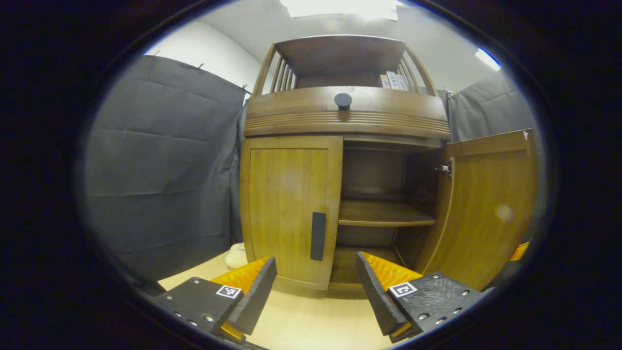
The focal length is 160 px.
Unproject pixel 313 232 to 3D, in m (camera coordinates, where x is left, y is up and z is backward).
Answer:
(-0.005, -0.155, -0.370)

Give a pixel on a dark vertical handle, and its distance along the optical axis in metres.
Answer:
[318, 236], 0.369 metres

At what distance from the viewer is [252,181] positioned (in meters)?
0.420

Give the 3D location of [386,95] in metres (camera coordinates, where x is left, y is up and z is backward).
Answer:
(-0.208, 0.262, -0.339)

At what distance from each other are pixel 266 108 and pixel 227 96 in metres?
1.225

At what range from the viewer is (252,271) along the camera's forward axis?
4.34 inches

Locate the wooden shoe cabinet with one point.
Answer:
[340,121]

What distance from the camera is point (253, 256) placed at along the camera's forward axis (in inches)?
17.34

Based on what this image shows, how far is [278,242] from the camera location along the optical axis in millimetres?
417

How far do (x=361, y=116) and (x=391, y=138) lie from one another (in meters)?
0.101

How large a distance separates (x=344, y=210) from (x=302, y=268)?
254mm

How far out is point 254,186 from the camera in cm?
42.0

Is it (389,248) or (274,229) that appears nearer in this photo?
(274,229)

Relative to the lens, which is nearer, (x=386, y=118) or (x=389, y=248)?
(x=386, y=118)

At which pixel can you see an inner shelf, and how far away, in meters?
(384,218), 0.374 meters

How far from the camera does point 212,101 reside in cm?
101.9

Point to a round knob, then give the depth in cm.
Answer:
[343, 100], 32.8 cm

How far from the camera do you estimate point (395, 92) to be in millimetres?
332

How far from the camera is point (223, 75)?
119.4 cm

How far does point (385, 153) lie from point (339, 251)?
607 mm

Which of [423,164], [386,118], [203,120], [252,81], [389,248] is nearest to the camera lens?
[386,118]
